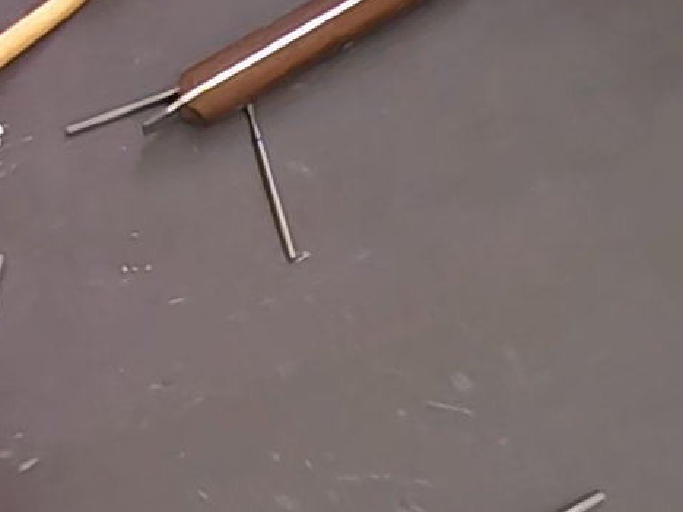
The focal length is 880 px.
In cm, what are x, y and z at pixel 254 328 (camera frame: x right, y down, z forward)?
(-2.1, 1.8, 21.4)

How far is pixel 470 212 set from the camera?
22.8 centimetres

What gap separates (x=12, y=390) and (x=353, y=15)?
12.7 cm

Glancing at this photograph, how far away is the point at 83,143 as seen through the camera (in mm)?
228

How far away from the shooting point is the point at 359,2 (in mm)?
228

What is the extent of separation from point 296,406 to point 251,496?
0.02m

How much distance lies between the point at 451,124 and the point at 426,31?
0.03m

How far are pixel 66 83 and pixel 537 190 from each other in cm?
12.8

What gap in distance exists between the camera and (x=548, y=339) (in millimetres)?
219

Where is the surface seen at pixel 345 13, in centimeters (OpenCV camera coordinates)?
(0.1, -6.2, 22.7)

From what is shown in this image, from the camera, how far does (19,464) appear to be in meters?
0.20

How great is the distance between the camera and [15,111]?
0.752 feet

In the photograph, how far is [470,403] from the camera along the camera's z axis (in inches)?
8.48

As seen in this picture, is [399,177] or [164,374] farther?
[399,177]

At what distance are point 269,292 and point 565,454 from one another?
0.265 feet

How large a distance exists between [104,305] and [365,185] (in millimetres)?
73

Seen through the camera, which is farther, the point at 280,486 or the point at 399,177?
the point at 399,177

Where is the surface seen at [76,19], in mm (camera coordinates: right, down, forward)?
(-73, -65, 238)

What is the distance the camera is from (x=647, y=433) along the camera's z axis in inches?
8.55

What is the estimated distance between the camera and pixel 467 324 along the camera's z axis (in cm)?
21.8

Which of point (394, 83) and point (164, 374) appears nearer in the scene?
point (164, 374)
